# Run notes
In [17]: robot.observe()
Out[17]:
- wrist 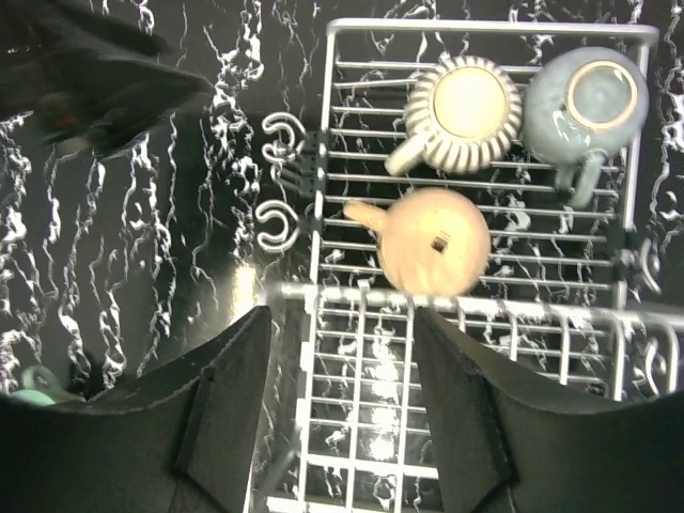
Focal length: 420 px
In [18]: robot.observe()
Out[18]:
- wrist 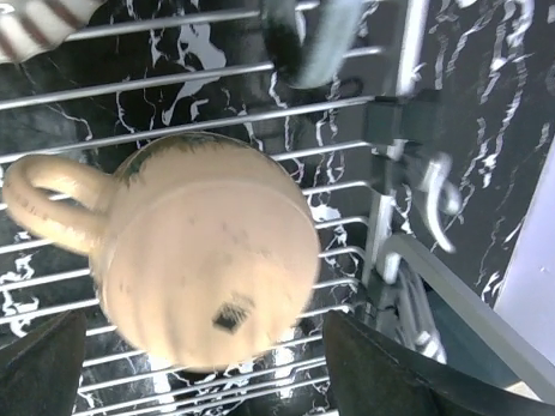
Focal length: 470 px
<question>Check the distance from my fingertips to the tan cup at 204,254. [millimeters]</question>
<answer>about 26 mm</answer>
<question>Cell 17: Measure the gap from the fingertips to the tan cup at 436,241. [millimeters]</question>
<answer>about 210 mm</answer>
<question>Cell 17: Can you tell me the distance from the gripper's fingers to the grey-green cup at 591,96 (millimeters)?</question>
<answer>about 308 mm</answer>
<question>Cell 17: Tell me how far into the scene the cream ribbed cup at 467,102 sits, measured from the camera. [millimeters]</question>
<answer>about 348 mm</answer>
